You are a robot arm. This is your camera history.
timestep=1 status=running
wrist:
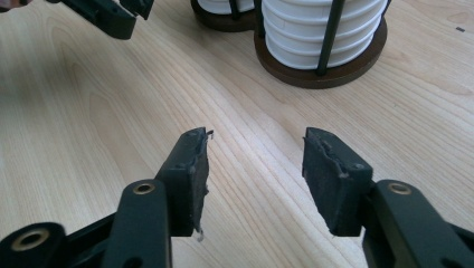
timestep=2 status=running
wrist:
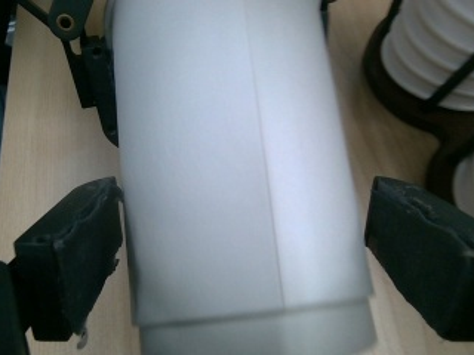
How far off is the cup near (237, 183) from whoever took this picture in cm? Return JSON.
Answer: {"answer_cm": 7}
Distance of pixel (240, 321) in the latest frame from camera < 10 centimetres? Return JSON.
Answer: {"answer": true}
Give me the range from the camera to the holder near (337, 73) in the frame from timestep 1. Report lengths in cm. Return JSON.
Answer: {"answer_cm": 18}
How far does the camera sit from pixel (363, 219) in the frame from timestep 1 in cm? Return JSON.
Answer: {"answer_cm": 7}
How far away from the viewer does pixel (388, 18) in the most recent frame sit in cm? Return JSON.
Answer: {"answer_cm": 22}
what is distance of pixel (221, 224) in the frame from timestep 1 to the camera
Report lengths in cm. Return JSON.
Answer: {"answer_cm": 17}
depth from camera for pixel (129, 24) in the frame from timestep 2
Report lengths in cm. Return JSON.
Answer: {"answer_cm": 10}
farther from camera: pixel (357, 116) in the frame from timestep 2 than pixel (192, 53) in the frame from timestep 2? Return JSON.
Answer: {"answer": true}
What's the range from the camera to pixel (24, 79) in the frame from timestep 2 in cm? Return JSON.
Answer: {"answer_cm": 24}
